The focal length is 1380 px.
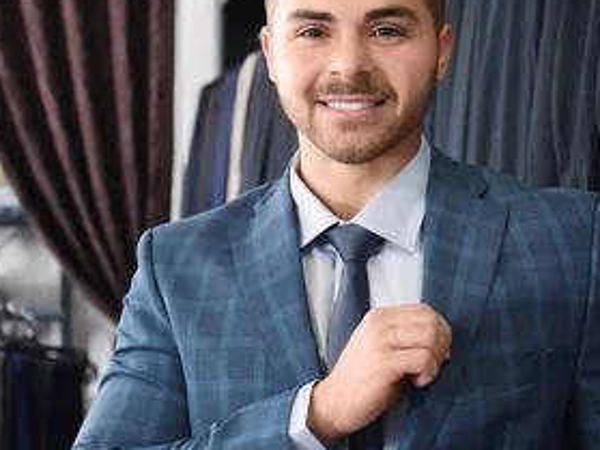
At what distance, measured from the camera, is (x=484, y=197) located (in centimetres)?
132

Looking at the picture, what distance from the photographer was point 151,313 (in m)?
1.31

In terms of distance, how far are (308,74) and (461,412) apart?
0.33 metres

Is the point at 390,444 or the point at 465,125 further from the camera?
the point at 465,125

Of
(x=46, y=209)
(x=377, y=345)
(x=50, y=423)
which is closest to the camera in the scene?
(x=377, y=345)

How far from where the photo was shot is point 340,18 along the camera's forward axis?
1.24m

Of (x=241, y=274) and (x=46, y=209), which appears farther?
(x=46, y=209)

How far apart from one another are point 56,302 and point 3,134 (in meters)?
0.64

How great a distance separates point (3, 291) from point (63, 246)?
1.00 ft

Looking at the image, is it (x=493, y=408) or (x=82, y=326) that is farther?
(x=82, y=326)

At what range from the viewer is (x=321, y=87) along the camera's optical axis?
4.05 ft

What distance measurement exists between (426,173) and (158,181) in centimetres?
383

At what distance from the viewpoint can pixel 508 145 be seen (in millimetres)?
2070

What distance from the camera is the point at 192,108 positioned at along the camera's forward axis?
5.13m

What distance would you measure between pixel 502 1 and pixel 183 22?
308 cm

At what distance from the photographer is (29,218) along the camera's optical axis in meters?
4.94

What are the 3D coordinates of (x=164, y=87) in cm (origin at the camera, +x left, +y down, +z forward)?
(49, -50, 510)

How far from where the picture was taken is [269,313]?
1.27m

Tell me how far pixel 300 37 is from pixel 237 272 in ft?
0.74

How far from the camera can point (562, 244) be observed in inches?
49.9

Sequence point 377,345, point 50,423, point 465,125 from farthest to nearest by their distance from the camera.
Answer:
point 50,423
point 465,125
point 377,345

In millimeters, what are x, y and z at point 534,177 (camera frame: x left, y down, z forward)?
(-327, -66, 1913)

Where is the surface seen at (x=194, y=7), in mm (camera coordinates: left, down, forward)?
(384, -795, 5119)
